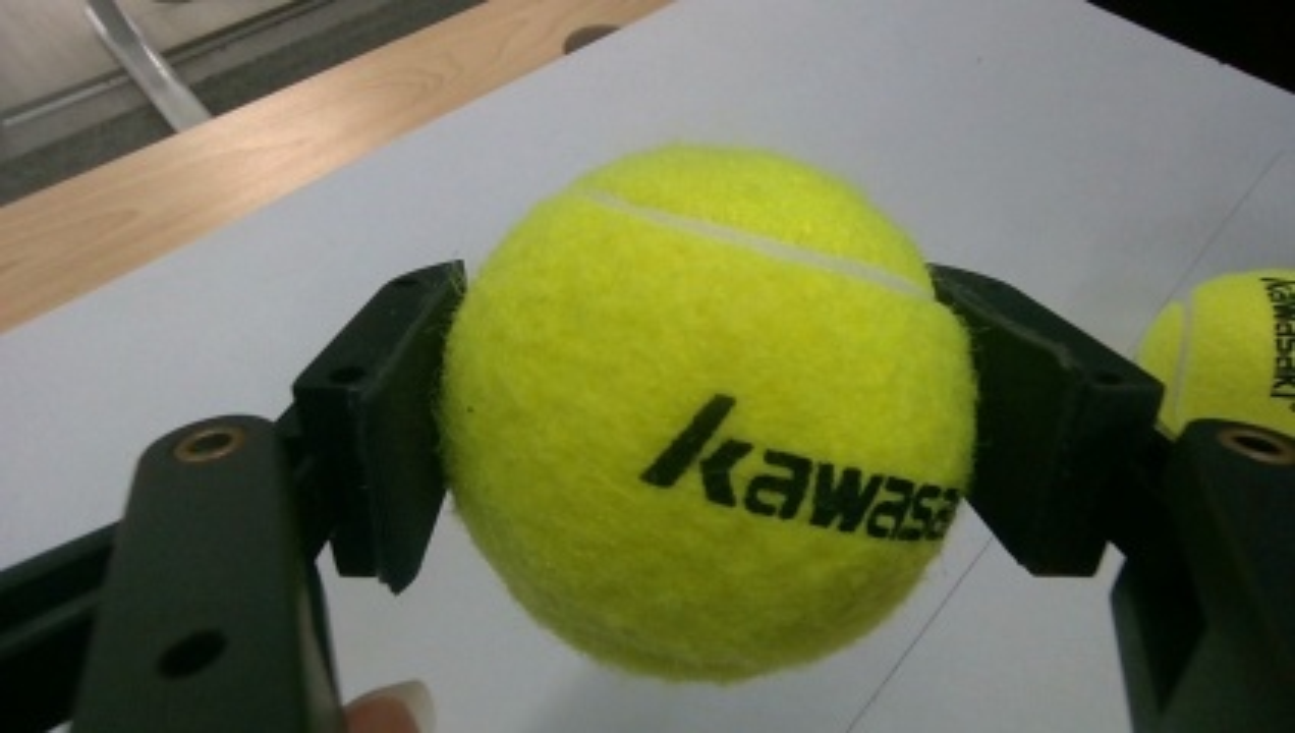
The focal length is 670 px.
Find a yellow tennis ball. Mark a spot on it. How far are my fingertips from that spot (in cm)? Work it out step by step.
Where the fingertips would meet: pixel (676, 337), depth ~ 10.8 cm
Yellow tennis ball: pixel (707, 407), depth ~ 6.9 cm
Forward = object depth - fingertip depth = 6.9 - 10.8 = -3.9 cm
Right of the fingertips ~ 0.1 cm
Down from the fingertips ~ 0.9 cm
Distance = sqrt(forward**2 + right**2 + down**2) = sqrt((-3.9)**2 + 0.1**2 + 0.9**2) = 4.0 cm
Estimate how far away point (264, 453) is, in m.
0.071
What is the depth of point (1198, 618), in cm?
6.4
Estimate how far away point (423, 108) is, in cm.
36.0
